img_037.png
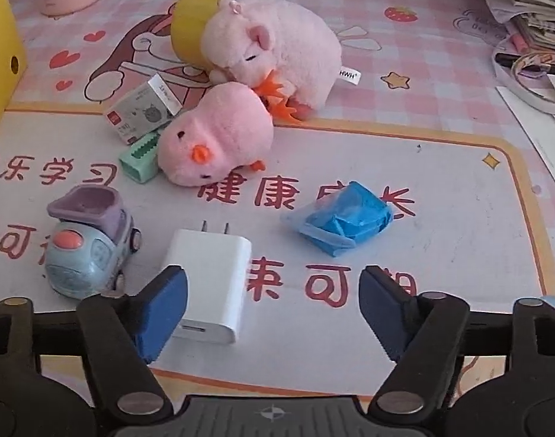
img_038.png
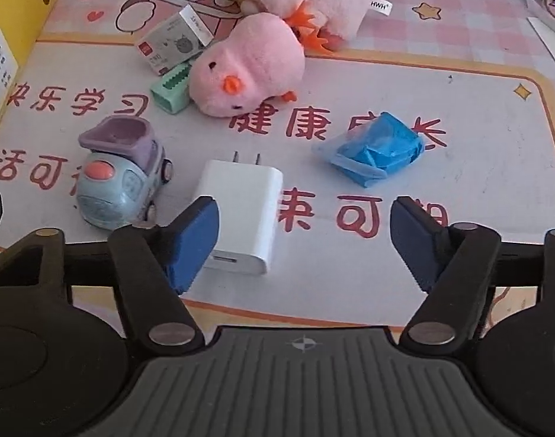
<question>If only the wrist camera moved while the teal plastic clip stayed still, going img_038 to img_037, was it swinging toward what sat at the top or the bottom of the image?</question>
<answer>the top</answer>
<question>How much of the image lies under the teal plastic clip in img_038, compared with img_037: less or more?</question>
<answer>more</answer>
